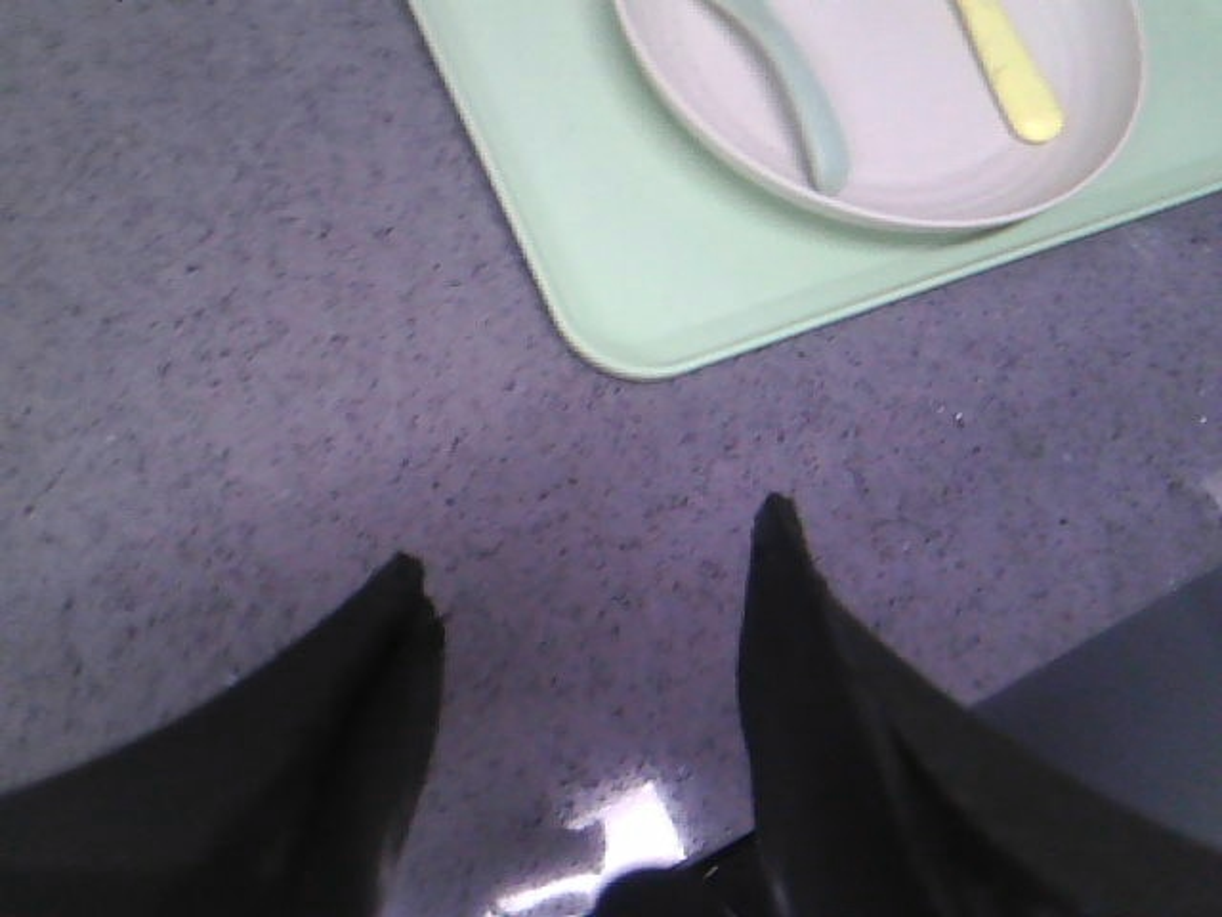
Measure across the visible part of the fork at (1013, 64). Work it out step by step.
True size ≈ 2.2 cm
Opposite edges: (985, 79), (1029, 57)
Apparent size = √((1029 − 985)² + (79 − 57)²) = 49 px
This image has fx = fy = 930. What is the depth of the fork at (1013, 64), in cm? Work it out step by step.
Depth = focal length × true size ÷ apparent size = 930 × 2.2 ÷ 49 = 41.8 cm
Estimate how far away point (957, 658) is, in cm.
31.8
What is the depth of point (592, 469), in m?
0.319
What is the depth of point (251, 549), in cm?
29.2
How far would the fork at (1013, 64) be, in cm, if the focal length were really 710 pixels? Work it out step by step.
Depth = focal length × true size ÷ apparent size = 710 × 2.2 ÷ 49 = 31.9 cm
